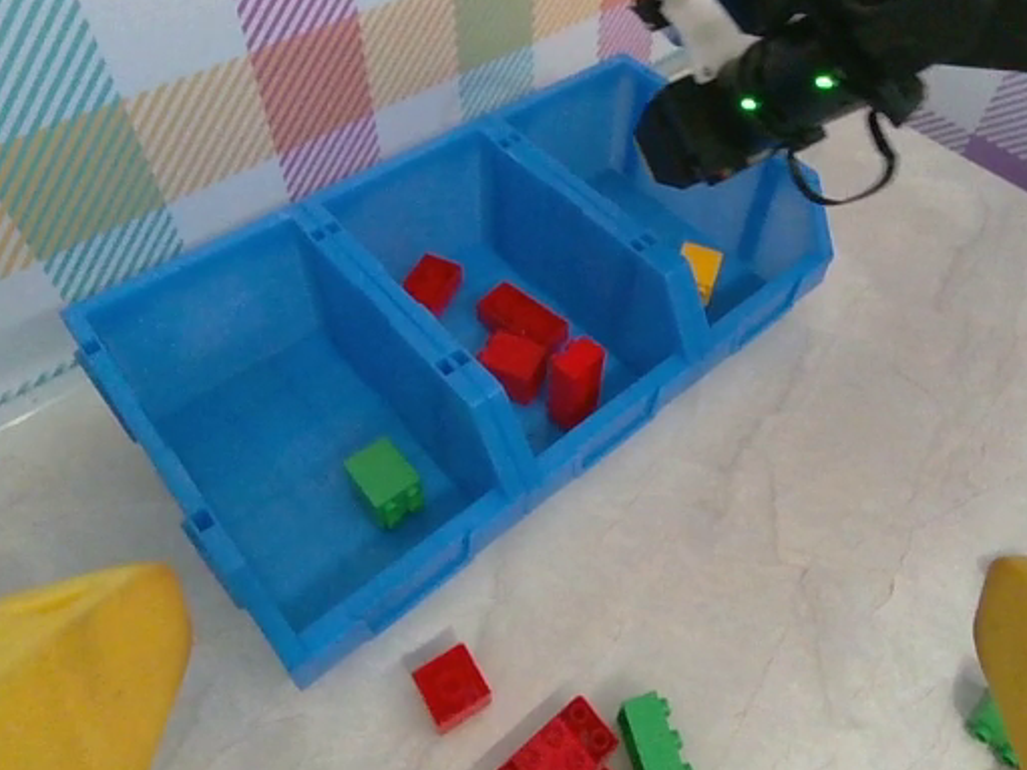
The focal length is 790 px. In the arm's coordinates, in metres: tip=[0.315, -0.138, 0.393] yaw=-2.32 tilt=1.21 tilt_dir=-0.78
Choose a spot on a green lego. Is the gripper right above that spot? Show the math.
Green lego: at (376, 469)
Going straight down, the gripper lands: below the image
Error right in the image ≈ -0.102 m
Error up in the image ≈ 0.222 m
Image right, in the arm's axes = (cos(yaw), sin(yaw)) = (cos(-2.32), sin(-2.32)) = (-0.681, -0.732)
Image up, in the arm's axes = (-sin(yaw), cos(yaw)) = (0.732, -0.681)
Move = error right * image right + error up * image up = -0.102 * (-0.681, -0.732) + 0.222 * (0.732, -0.681) = (0.232, -0.077) m
Goal = tip + move = (0.315, -0.138) + (0.232, -0.077) = (0.547, -0.215) m
Distance to move = sqrt(0.232^2 + (-0.077)^2) = 0.244 m
Lined up (within 0.02 m)? 0.244 >= 0.02, so no
